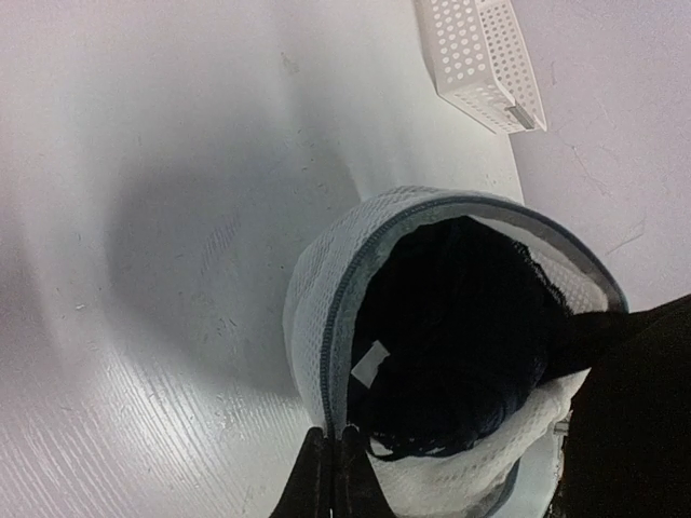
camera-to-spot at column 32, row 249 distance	138 mm
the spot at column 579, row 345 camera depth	131 mm
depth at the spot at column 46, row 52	139 mm
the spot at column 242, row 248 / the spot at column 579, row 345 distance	190 mm
